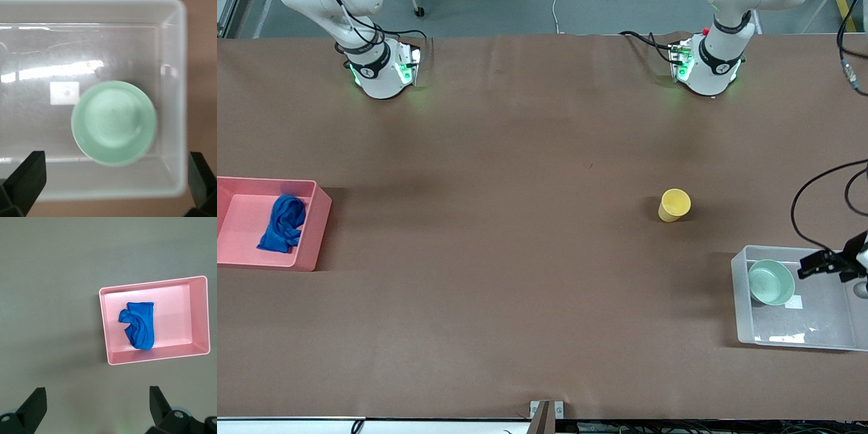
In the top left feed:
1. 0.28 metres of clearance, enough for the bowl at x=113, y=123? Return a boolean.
True
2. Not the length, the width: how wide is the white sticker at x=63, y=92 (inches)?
1.8 inches.
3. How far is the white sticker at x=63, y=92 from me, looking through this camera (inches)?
15.1 inches.
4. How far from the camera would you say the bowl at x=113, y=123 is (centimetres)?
39.0 centimetres.
